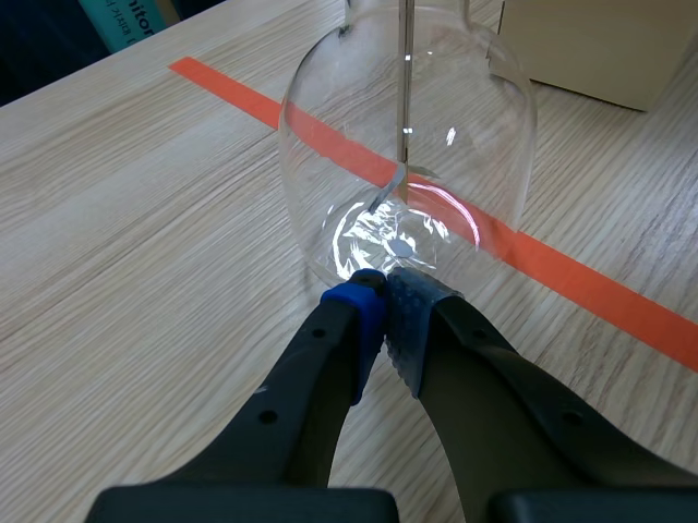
Estimate, in the real 3D scene, the distance from the surface at <371, 290> to the surface at <594, 339>.
A. 6.8 centimetres
B. 23.0 centimetres
C. 10.2 centimetres
D. 15.3 centimetres
C

what depth is the surface at <3, 174> at
A. 10.5 centimetres
B. 41.4 centimetres
C. 26.2 centimetres
D. 16.5 centimetres
C

how far away is the surface at <183, 29> from the camera in this shot
A. 66.1 centimetres
B. 19.5 centimetres
C. 35.9 centimetres
C

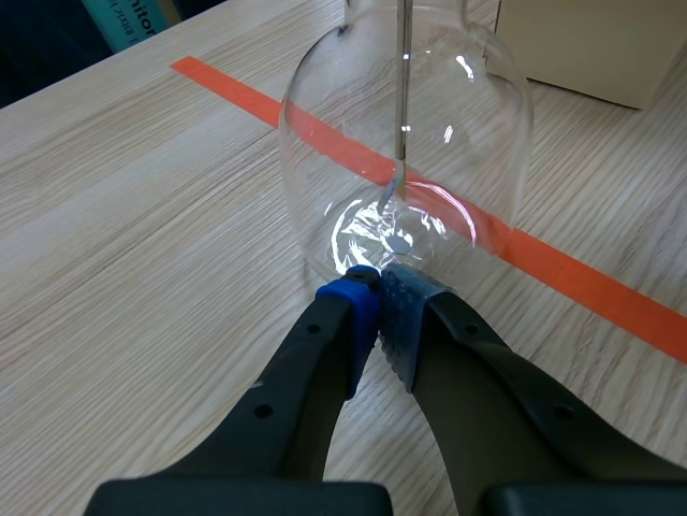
Estimate, in the real 3D scene, the distance from the surface at <125, 208> to the surface at <657, 30>.
A. 62.7 centimetres
B. 28.9 centimetres
B

what depth is the surface at <657, 30> at
A. 20.6 centimetres
B. 34.9 centimetres
C. 59.1 centimetres
D. 12.2 centimetres
A

how far away is the surface at <125, 208> from the camera in this shot
A. 23.2 centimetres
B. 74.3 centimetres
C. 132.9 centimetres
D. 41.5 centimetres
A

